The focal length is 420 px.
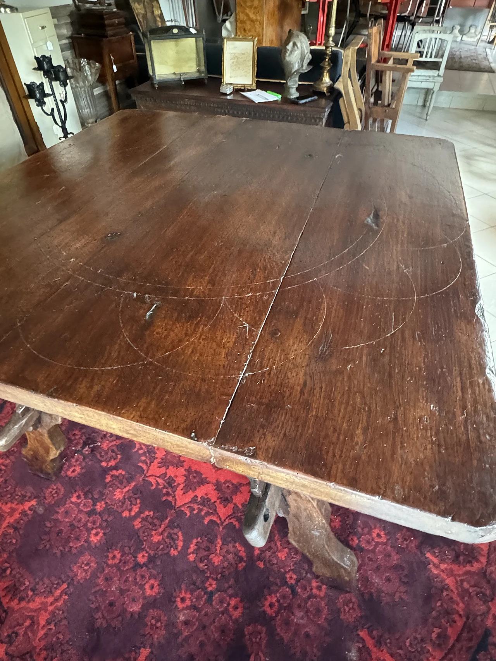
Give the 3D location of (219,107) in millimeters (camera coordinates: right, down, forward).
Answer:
(-186, -1481, 2768)

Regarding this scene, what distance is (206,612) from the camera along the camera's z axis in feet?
3.72

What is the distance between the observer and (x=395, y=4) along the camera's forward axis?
4816 mm

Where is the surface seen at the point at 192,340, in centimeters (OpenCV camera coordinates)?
(-11, 2, 81)

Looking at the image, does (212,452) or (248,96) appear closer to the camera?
(212,452)

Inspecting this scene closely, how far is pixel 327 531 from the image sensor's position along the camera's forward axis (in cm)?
106

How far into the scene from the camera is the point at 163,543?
128 cm

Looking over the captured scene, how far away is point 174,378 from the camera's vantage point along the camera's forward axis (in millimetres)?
746

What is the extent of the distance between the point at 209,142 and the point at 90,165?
18.4 inches

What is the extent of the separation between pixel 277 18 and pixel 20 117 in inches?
110

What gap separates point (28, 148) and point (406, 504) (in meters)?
3.00

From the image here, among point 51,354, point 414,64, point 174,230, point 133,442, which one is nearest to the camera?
point 51,354

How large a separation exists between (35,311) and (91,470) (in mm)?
802

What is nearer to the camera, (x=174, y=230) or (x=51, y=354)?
(x=51, y=354)

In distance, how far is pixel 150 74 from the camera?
2.92 meters

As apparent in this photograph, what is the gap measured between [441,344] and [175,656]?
3.31 feet

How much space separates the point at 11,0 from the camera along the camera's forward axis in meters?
2.50

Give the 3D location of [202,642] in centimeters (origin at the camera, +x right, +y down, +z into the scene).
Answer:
(-12, 81, 108)

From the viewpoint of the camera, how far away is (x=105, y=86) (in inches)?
128

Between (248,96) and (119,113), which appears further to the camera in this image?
(248,96)

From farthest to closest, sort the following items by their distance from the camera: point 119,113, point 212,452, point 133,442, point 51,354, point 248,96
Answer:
point 248,96 → point 119,113 → point 133,442 → point 51,354 → point 212,452

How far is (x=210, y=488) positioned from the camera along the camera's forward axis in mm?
1420

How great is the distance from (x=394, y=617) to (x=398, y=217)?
3.56ft
